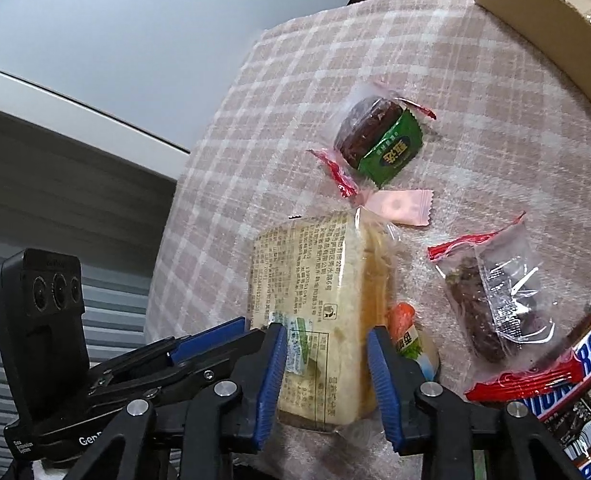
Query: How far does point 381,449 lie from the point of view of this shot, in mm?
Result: approximately 126 millimetres
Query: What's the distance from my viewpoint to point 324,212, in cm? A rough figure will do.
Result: approximately 19 centimetres
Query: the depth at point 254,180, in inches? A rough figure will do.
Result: approximately 10 inches
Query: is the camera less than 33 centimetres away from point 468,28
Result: yes
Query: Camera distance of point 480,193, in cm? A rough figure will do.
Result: approximately 13 centimetres
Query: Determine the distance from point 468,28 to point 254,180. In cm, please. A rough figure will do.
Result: approximately 22 centimetres
